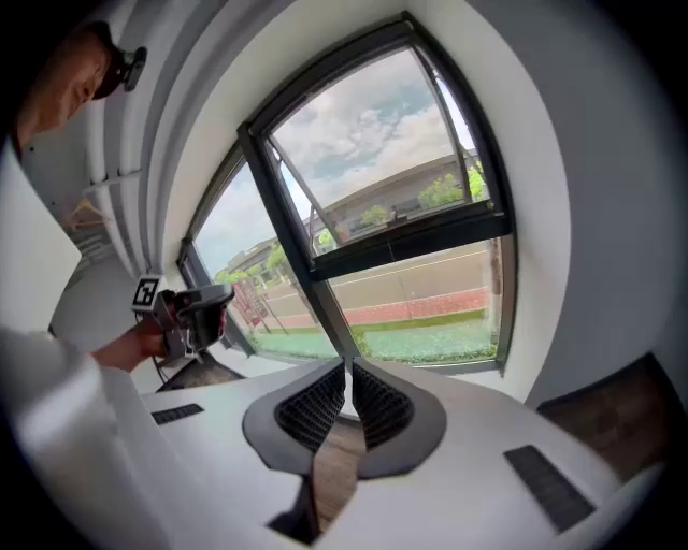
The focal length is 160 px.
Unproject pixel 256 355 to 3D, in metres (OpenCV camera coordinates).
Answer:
(-1.227, 1.027, 1.908)

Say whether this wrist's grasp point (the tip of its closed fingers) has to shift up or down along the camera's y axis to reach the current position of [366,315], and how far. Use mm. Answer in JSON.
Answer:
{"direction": "down", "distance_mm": 164}

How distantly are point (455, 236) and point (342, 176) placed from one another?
0.522 m

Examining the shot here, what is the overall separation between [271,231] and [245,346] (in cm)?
188.2

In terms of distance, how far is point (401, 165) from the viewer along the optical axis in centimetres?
54.4

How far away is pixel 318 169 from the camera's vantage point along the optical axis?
0.649 m

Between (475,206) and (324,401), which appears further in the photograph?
(475,206)

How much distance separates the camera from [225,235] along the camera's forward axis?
1.131 meters

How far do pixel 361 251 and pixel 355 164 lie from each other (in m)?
0.375

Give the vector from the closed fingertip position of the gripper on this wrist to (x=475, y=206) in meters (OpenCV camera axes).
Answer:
(0.432, -0.293, 0.322)

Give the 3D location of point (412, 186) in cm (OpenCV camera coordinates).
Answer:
(25.8, -36.9, 56.8)

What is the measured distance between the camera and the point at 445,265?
2.134ft

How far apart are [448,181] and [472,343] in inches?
33.81

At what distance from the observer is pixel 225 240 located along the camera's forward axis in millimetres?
1158

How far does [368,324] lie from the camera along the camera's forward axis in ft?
3.230

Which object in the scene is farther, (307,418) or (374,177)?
(374,177)

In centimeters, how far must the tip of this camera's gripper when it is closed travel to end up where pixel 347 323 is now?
93.2

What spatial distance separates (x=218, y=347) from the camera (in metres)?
2.252

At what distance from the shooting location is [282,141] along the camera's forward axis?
0.612m

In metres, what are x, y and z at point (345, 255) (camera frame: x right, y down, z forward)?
(-0.007, -0.107, 0.716)

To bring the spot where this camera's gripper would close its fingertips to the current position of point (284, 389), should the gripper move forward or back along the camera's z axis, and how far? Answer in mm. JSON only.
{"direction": "back", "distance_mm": 43}

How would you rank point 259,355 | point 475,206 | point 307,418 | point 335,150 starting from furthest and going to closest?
1. point 259,355
2. point 335,150
3. point 475,206
4. point 307,418

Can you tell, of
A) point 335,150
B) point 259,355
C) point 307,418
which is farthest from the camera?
point 259,355

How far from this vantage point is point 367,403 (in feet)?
0.269

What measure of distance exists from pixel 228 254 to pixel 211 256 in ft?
1.321

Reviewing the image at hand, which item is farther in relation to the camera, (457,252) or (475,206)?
(457,252)

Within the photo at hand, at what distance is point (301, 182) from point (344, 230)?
323 mm
